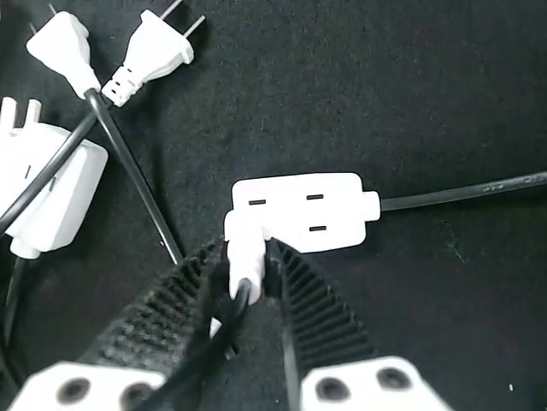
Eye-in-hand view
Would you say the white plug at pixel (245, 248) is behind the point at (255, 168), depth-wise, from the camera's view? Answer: No.
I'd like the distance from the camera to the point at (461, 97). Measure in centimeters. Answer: 15.2
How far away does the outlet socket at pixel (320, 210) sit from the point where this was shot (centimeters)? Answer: 14.1
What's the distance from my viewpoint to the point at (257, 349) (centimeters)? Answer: 16.8
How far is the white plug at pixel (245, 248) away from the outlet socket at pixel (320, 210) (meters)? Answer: 0.033
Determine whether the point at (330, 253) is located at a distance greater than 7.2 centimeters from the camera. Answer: Yes.
